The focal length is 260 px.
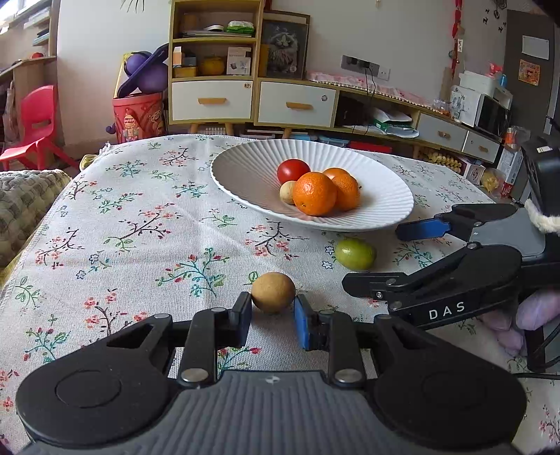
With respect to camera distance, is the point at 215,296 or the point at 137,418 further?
the point at 215,296

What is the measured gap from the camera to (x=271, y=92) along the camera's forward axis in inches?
40.26

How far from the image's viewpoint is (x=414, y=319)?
122 millimetres

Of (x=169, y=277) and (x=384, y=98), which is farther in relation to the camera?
(x=384, y=98)

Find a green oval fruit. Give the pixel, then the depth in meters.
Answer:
(355, 254), 0.194 meters

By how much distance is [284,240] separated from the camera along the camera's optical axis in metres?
0.219

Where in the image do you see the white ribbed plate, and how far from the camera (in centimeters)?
(245, 165), 28.6 centimeters

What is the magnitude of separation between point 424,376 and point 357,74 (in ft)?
5.248

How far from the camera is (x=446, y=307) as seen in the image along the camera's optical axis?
0.360 feet

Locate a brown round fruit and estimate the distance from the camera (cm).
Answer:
(273,292), 14.9 cm

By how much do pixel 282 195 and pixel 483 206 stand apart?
200 mm

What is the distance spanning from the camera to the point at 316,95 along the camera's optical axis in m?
1.060

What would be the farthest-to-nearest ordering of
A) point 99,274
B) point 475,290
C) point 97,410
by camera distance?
point 99,274 → point 475,290 → point 97,410

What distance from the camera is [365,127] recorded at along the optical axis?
3.993ft

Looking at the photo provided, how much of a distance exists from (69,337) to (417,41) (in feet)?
6.412

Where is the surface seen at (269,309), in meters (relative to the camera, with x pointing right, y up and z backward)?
(-0.002, -0.041, -0.152)

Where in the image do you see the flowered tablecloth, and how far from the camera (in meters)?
[140, 224], 0.218 meters

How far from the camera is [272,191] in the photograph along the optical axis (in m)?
0.275

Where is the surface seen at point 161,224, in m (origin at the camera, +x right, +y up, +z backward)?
(-0.101, 0.014, -0.222)

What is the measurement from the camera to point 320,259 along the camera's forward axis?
21.3cm

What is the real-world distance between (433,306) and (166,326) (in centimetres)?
12.5
